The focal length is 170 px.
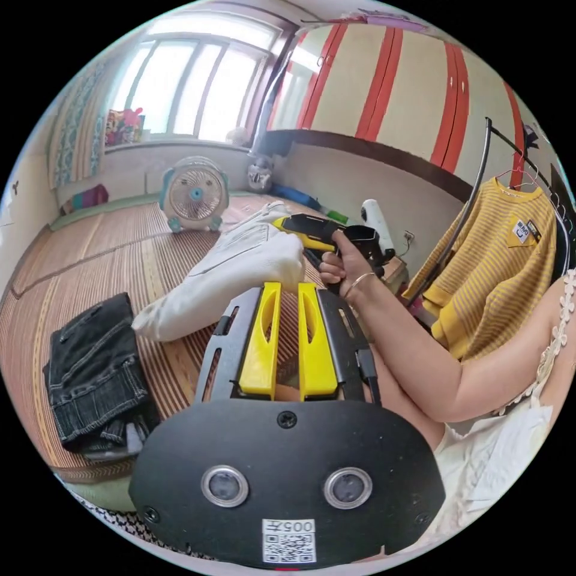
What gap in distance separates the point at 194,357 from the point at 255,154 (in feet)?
6.68

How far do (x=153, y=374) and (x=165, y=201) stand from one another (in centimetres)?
70.2

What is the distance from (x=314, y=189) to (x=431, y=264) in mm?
1586

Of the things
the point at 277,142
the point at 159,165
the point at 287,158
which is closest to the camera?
the point at 159,165

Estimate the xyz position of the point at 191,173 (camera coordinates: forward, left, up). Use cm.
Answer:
(57.6, 44.7, 53.7)

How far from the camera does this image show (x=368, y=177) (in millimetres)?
1335

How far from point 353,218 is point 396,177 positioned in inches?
24.34

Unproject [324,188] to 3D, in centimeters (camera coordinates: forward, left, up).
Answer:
(166.5, -39.5, 115.7)

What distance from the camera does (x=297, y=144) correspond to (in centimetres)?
160.3

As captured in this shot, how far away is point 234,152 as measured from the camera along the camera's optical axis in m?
1.47

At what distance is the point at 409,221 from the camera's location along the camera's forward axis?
124.6cm

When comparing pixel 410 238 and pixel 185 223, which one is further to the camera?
pixel 410 238

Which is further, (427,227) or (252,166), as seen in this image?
(252,166)

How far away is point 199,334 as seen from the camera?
0.35 metres

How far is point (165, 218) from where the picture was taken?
2.570 ft

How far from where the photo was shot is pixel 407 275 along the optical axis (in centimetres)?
120.4

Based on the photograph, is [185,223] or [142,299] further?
[185,223]

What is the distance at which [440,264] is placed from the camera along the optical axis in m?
0.55

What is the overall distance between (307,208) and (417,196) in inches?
42.68

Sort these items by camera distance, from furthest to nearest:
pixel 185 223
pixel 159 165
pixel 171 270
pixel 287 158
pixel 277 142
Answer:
pixel 287 158 > pixel 277 142 > pixel 159 165 > pixel 185 223 > pixel 171 270

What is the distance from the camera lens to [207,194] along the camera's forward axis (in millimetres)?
666

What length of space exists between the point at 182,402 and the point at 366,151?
6.535ft

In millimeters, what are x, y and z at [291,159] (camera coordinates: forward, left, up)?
(1727, -21, 1643)
